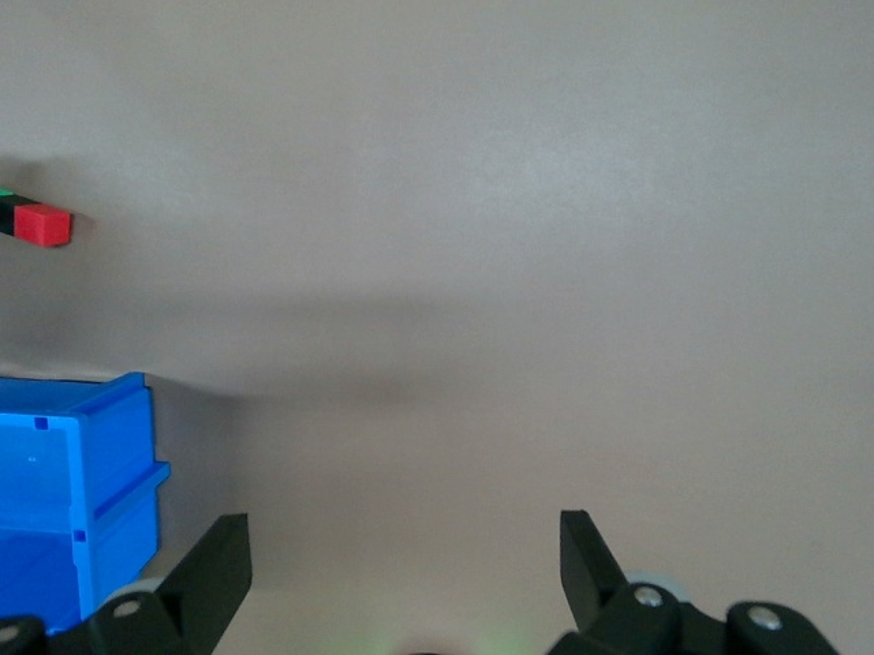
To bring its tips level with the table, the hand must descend forty-four centimetres.
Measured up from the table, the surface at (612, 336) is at zero centimetres.
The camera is fifty-nine centimetres above the table.
